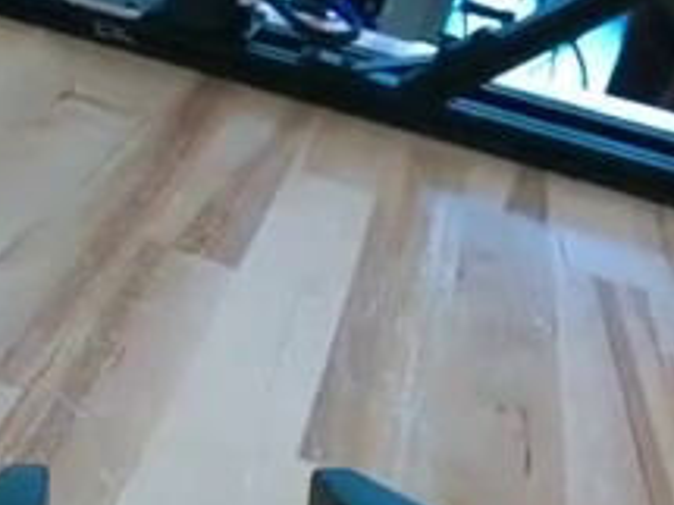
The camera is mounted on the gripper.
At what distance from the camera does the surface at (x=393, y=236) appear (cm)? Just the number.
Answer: 50.4
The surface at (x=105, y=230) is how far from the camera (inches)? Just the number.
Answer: 17.0
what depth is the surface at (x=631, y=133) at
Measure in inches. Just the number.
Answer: 25.9
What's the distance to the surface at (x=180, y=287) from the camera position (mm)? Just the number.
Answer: 411
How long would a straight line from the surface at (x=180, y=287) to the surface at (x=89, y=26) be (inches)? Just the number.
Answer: 11.1
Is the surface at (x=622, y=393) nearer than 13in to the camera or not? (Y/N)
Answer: N.
